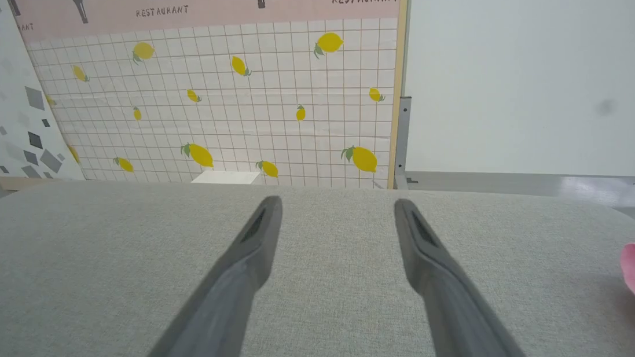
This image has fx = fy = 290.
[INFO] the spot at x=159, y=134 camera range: 104.2 cm
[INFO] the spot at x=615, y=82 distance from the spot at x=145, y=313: 133.7 cm
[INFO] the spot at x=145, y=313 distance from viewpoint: 25.3 cm
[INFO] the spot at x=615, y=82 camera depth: 85.1 cm
